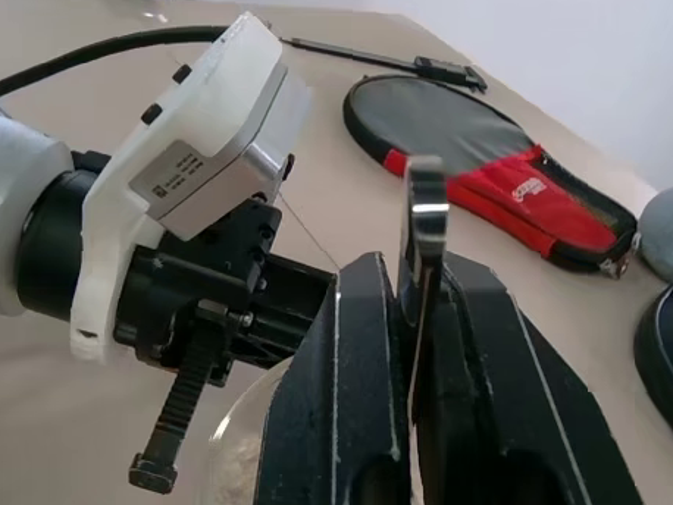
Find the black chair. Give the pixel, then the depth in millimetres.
I can't spot any black chair.
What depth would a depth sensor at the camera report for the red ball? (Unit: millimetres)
I can't tell, because I don't see any red ball.
